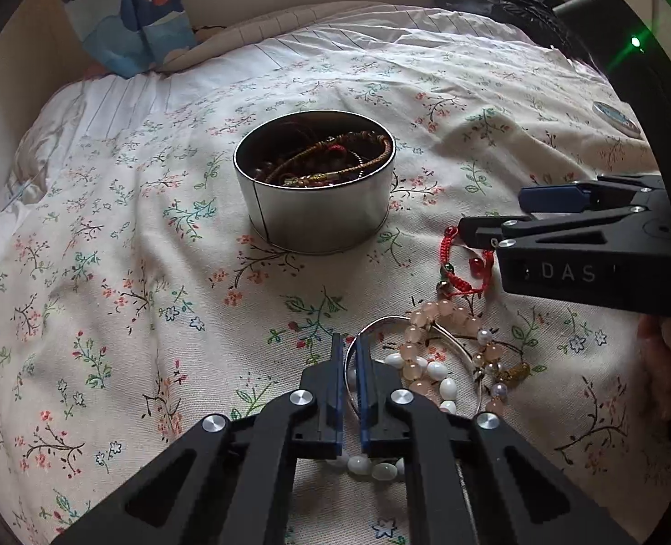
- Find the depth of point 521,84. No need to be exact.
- Somewhere near 10 in.
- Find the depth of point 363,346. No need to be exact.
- Somewhere near 4 in.
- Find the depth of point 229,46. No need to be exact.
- Somewhere near 22 in.
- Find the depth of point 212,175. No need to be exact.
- Somewhere near 8 in.
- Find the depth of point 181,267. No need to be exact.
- Somewhere near 6 in.
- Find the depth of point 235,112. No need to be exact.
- Somewhere near 12 in.
